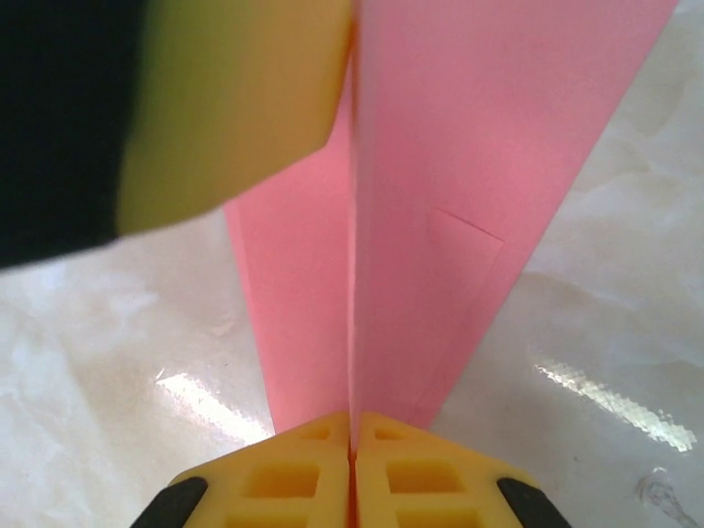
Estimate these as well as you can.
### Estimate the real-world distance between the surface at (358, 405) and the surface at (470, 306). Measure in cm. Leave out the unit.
3.3

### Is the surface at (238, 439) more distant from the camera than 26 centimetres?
no

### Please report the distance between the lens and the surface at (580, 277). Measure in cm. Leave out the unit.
9.3

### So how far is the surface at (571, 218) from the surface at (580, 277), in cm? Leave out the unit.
1.3

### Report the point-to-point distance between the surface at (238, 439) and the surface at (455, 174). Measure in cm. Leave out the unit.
8.4

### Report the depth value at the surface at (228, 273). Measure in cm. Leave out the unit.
11.2

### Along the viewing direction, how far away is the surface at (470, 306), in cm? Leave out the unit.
9.7

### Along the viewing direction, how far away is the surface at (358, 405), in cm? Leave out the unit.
9.5

